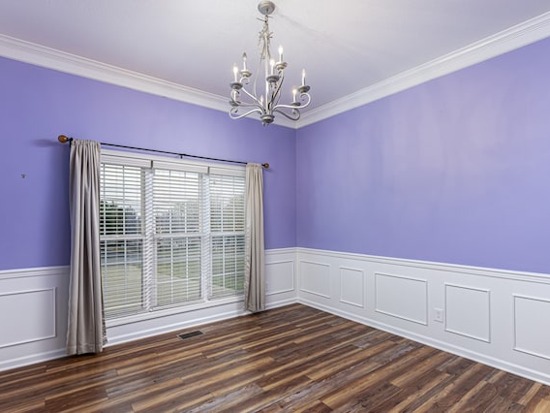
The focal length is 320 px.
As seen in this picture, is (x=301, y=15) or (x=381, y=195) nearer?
(x=301, y=15)

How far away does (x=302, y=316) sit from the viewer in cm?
440

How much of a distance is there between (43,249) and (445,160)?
4.16 m

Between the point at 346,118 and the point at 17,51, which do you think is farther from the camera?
the point at 346,118

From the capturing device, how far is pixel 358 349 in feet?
11.0

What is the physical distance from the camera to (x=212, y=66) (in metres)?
3.39

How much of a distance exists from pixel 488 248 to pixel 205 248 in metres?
3.12

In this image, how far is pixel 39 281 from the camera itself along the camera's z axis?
2.98 m

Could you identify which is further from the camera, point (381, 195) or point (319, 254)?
point (319, 254)

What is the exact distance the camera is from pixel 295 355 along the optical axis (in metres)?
3.21

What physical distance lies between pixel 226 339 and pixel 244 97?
3.09 m

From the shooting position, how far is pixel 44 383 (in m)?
2.59

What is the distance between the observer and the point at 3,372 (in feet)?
8.96

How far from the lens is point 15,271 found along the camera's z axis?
287 cm

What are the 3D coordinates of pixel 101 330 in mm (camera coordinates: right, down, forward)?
(-1761, 1249, 3146)

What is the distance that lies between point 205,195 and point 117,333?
1900 millimetres

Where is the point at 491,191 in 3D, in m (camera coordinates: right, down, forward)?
(2.02, -0.14, 3.08)

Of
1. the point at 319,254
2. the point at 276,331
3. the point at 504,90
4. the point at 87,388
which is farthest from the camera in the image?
the point at 319,254

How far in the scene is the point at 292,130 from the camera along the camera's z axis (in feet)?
17.0

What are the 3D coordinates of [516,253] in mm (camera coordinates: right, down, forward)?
(2141, 418, 2929)

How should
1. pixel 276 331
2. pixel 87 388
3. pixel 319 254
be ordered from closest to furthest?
pixel 87 388, pixel 276 331, pixel 319 254

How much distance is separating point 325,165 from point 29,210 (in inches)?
143

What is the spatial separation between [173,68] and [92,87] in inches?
34.9
